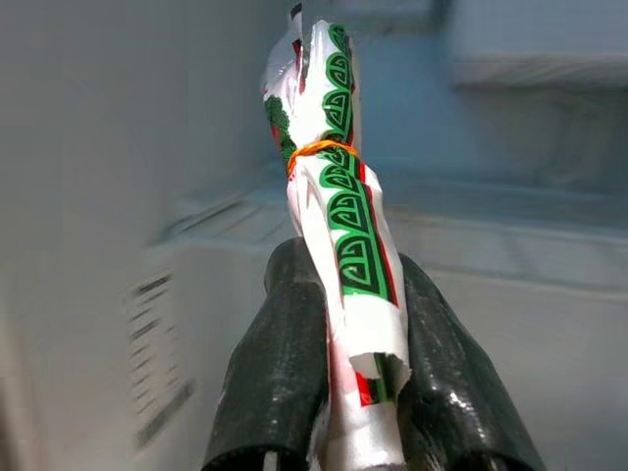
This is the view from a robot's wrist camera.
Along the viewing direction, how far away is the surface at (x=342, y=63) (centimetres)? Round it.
The surface at (x=342, y=63) sits about 13 cm away.
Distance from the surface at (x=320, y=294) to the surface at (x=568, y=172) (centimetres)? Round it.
The distance is about 42 cm.
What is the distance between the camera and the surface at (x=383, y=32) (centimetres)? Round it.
It's roughly 38 cm from the lens.
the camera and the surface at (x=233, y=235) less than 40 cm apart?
yes
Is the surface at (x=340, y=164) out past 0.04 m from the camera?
yes
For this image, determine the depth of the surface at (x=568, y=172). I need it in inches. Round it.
16 in from the camera.
